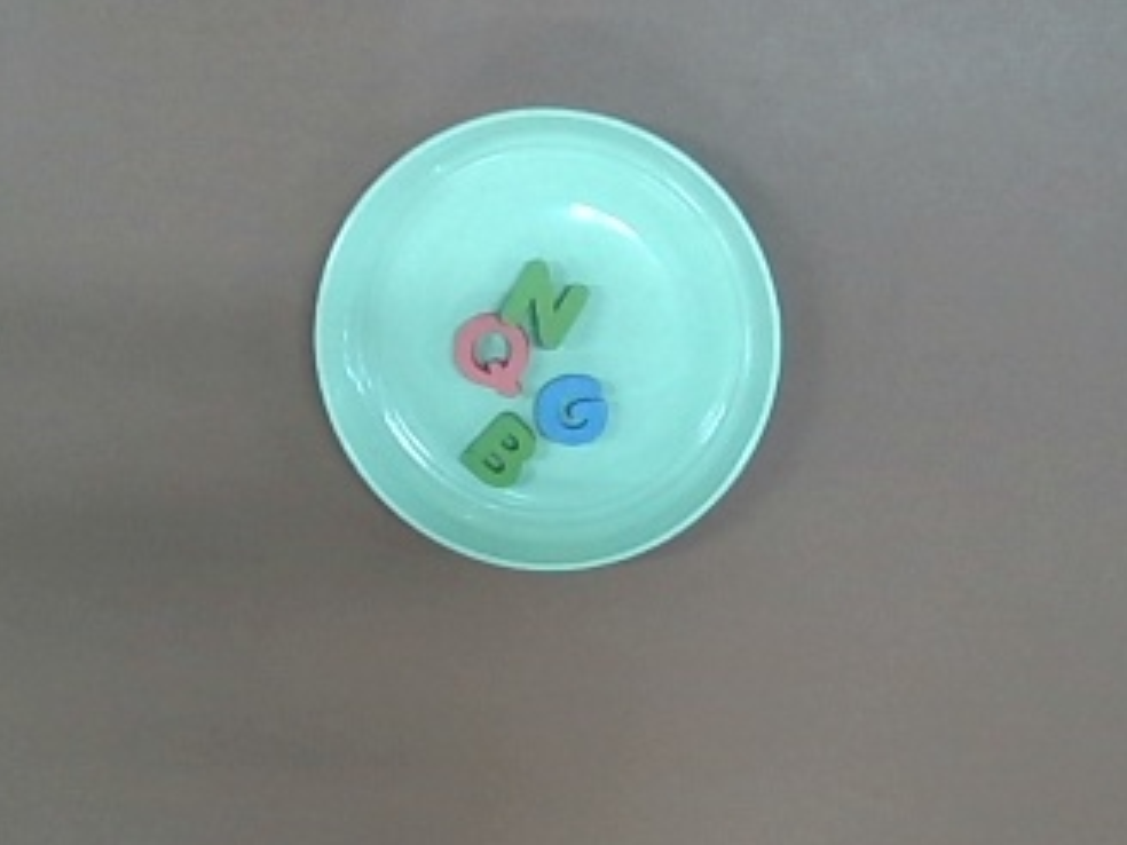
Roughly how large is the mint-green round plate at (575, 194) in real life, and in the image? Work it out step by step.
Actual size ~ 19.7 cm
Edges: (314, 340), (778, 340)
Size in pixels = 778 - 314 = 464 px
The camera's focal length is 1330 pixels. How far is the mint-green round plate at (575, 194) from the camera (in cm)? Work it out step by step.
Distance = focal length * actual size / size in pixels = 1330 * 19.7 / 464 = 56.5 cm
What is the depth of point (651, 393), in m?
0.590
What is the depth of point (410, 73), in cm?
56.6
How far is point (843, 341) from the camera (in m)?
0.586
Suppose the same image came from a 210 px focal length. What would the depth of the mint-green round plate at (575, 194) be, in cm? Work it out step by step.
Distance = focal length * actual size / size in pixels = 210 * 19.7 / 464 = 8.9 cm
